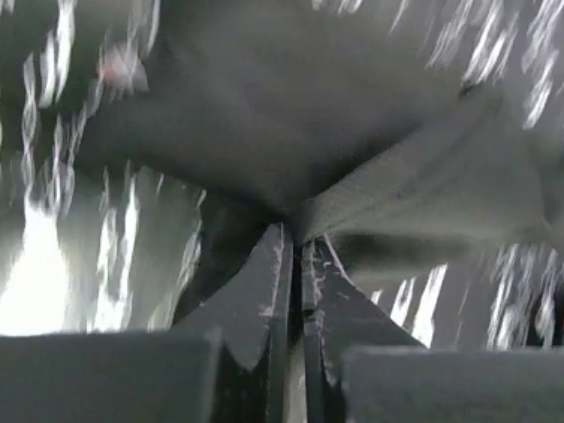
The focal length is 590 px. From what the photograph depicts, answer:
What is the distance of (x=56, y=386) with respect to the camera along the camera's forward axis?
0.110 feet

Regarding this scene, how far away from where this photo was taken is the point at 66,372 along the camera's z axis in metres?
0.034

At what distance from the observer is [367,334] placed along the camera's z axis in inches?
3.19

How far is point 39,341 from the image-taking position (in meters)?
0.034

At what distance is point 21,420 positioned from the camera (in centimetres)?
3.2
